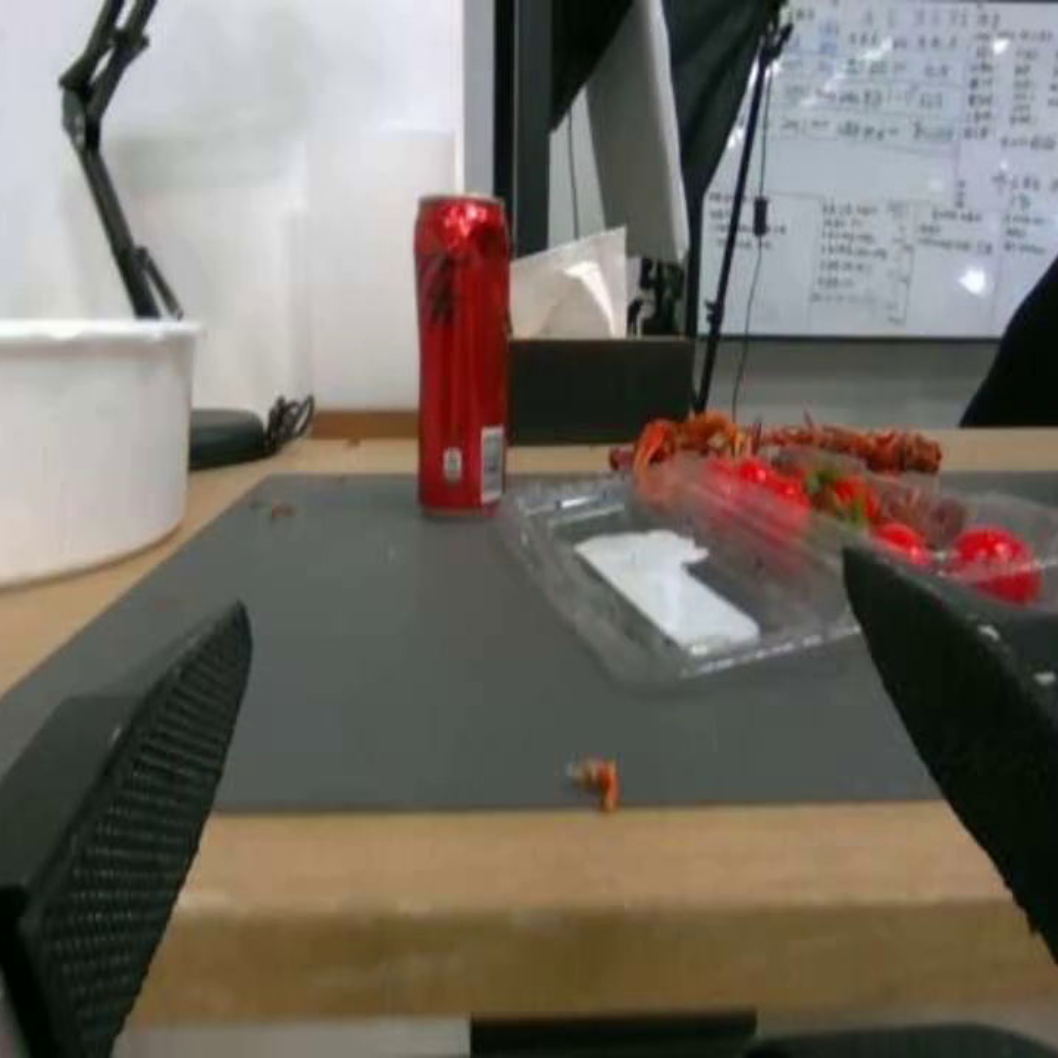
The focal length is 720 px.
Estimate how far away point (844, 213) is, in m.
2.444
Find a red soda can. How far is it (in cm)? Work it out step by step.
Location: (462, 229)
Opposite edges: (420, 354), (507, 354)
Size in pixels = 507 - 420 = 87 px
True size ≈ 5.2 cm
Depth = focal length * true size / size in pixels = 720 * 5.2 / 87 = 43.0 cm
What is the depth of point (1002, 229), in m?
2.476
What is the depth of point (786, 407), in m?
2.736
